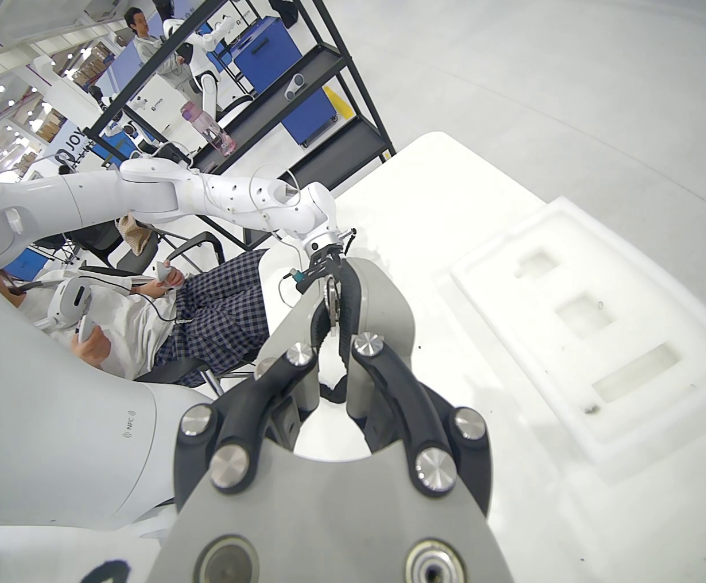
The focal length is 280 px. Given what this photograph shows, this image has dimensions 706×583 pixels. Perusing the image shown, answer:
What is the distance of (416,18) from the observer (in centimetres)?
265.1

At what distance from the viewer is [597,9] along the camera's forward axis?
1.464 metres

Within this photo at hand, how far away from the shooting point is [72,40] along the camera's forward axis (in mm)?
3317

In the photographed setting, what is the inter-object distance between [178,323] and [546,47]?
2.504 m

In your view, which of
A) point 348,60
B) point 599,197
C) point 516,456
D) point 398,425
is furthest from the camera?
point 599,197

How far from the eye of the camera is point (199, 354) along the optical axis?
811 millimetres

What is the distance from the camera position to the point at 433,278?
51.0 cm

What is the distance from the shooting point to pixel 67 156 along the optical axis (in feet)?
10.942

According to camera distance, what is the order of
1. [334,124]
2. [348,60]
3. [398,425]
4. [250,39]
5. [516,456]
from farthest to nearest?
1. [334,124]
2. [250,39]
3. [348,60]
4. [516,456]
5. [398,425]

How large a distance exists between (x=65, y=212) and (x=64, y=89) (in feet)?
17.047

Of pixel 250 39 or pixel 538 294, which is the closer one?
pixel 538 294

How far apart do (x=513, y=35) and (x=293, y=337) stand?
271.4cm

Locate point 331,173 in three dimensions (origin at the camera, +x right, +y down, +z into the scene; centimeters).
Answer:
(-10.6, -54.2, 122.4)

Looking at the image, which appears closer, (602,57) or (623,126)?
(623,126)

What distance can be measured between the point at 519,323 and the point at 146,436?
566mm

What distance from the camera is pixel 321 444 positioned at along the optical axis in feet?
1.559

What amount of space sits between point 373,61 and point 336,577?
3.564 m

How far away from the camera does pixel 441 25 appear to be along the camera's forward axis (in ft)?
7.598

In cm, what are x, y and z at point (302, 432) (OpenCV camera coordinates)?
(-9.4, 25.7, 50.1)

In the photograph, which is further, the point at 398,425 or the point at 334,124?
the point at 334,124

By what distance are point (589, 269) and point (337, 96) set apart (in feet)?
8.825

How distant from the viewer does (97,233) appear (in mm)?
1993

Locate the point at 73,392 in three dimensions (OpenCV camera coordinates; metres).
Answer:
(-0.370, 0.135, 0.330)
